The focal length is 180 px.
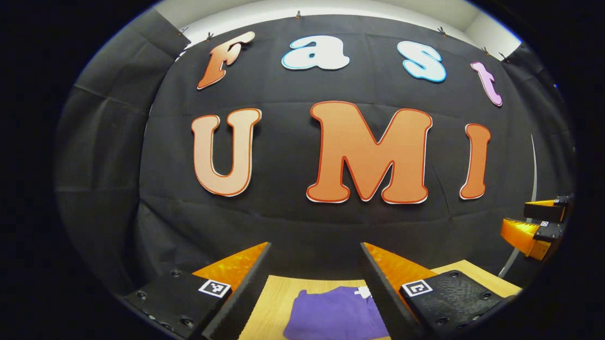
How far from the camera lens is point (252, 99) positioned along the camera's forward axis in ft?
1.698

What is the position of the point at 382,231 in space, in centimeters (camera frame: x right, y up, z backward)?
(24.9, -22.1, -47.8)

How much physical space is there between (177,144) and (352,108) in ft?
2.190

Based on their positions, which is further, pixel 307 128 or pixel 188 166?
pixel 188 166

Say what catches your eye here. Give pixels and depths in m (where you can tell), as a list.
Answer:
- white tag (362, 292): 0.466 m
- purple garment (335, 317)

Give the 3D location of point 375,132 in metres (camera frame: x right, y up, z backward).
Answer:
(0.205, 0.122, -0.453)

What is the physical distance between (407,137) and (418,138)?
0.128 ft

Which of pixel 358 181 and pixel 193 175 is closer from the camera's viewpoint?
pixel 358 181

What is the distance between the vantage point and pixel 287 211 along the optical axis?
0.518 meters

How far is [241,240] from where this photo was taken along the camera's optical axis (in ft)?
1.837

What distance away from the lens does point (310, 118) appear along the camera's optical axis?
19.03 inches

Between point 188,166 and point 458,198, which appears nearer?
point 458,198

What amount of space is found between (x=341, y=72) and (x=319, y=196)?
448 millimetres

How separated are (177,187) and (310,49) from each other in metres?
0.785

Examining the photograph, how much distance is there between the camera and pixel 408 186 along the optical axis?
0.442 meters

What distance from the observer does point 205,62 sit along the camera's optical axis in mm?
575

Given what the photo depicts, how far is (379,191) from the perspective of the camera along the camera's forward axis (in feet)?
1.513

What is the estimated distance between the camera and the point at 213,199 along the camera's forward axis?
565 mm
